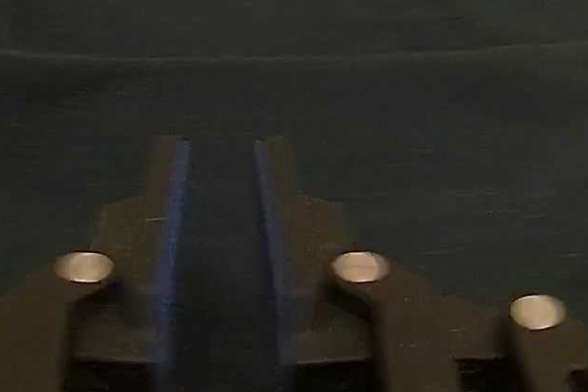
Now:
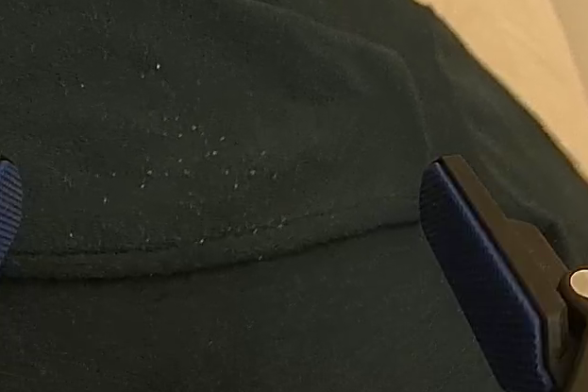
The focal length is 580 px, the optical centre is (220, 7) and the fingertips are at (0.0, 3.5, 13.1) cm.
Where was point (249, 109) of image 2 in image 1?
[508, 156]
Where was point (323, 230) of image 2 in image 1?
out of view
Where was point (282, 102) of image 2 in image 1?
[535, 137]
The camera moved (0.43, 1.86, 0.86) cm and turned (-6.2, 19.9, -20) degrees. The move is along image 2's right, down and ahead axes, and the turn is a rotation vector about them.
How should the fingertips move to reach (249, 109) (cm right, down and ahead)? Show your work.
In image 1: (508, 156)
Lens distortion: too large to triangulate
Depth ≈ 22.8 cm
Right of the camera = (x − centre x) × depth ÷ focal length = (249 − 220) × 22.8 ÷ 580 = 1.1 cm
Down from the camera = (y − centre y) × depth ÷ focal length = (109 − 7) × 22.8 ÷ 580 = 4.0 cm
Offset = (right, down, depth) − fingertips = (1.1, 4.0, 22.8) − (0.0, 3.5, 13.1) = (1.1, 0.5, 9.7) cm
Between the fingers? no
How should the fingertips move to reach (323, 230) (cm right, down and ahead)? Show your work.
In image 1: out of view, so can't triangulate
Depth ≈ 22.0 cm
Right of the camera ≈ 4.2 cm
Down from the camera ≈ 9.0 cm
Offset = (right, down, depth) − fingertips = (4.2, 9.0, 22.0) − (0.0, 3.5, 13.1) = (4.2, 5.5, 8.9) cm
Between the fingers? no
